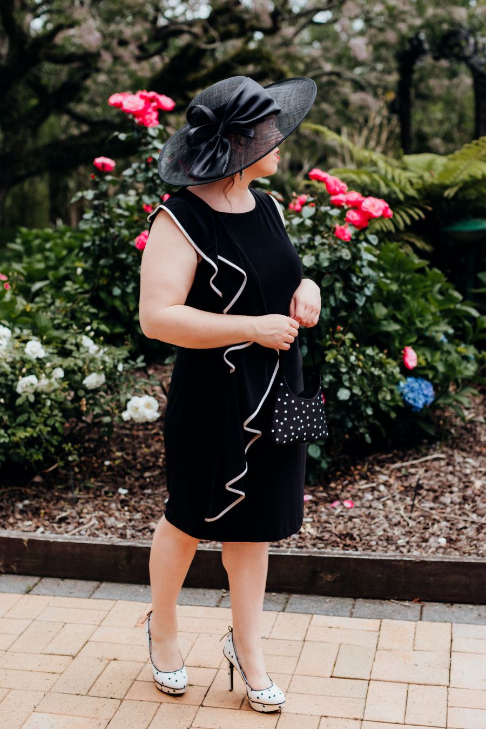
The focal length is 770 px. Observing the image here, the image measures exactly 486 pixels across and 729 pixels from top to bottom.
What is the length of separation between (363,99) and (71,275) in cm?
851

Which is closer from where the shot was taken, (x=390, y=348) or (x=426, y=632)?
(x=426, y=632)

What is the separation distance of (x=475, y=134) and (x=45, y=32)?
632 centimetres

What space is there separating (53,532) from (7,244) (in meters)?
3.22

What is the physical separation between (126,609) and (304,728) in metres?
0.92

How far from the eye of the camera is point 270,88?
2227mm

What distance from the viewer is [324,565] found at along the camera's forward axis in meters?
2.89

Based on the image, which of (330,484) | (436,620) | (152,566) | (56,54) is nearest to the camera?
(152,566)

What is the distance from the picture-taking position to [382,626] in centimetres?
270

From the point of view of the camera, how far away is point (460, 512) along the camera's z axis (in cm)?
333

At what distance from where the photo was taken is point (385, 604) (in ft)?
9.32

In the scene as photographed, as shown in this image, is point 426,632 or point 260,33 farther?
point 260,33

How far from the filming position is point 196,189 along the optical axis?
2.08 metres

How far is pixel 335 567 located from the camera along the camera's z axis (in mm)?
2881

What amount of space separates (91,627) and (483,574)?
55.9 inches

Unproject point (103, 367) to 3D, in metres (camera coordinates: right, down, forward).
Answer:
(-0.66, 0.01, 3.64)

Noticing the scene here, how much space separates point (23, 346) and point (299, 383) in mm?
1848

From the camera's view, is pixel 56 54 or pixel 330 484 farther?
pixel 56 54

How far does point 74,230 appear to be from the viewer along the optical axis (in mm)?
6895

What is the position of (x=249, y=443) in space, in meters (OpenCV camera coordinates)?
(0.02, 0.22, 2.11)

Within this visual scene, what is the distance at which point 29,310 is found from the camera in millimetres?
4168

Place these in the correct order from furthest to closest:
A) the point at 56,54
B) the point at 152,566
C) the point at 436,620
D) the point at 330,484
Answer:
the point at 56,54
the point at 330,484
the point at 436,620
the point at 152,566

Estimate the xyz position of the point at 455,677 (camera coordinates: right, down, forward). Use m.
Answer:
(0.66, 0.97, 2.38)
